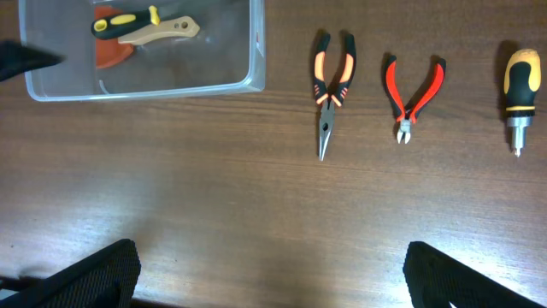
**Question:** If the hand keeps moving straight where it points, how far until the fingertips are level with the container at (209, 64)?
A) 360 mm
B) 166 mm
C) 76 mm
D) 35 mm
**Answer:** A) 360 mm

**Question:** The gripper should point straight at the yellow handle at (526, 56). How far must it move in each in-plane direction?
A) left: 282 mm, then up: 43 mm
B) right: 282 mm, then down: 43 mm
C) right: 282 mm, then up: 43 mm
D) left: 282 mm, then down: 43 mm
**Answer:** C) right: 282 mm, then up: 43 mm

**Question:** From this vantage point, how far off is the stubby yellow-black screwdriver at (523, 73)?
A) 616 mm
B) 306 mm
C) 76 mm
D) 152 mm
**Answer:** B) 306 mm

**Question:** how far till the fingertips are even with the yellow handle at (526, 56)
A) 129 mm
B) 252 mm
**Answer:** B) 252 mm

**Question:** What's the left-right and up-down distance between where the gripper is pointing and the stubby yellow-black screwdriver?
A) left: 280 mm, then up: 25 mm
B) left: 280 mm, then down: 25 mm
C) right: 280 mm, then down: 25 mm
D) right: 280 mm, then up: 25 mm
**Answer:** D) right: 280 mm, then up: 25 mm

